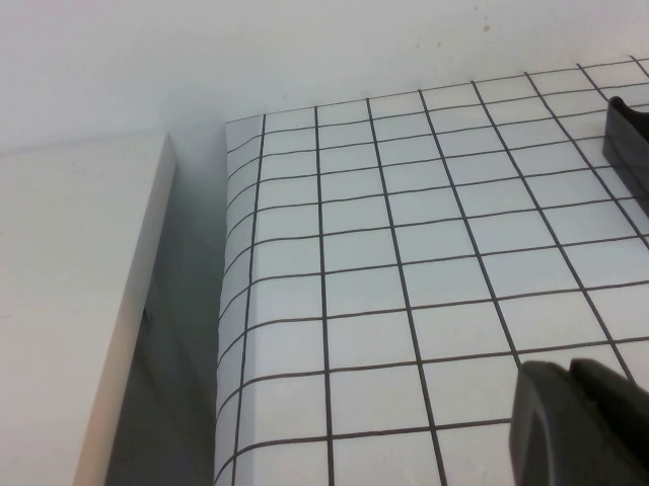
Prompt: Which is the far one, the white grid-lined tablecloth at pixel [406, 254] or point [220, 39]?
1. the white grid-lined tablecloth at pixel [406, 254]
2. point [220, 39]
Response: 2.

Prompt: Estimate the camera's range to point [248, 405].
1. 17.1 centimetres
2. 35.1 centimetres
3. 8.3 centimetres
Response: 2.

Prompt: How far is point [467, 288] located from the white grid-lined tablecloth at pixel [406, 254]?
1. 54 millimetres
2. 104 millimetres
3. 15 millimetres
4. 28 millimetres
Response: 1.

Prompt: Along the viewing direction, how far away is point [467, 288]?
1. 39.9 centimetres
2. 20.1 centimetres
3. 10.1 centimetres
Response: 1.

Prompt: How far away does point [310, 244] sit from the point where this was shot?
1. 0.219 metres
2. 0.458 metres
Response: 2.

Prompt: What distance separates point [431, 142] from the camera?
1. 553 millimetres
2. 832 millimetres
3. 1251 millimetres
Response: 1.

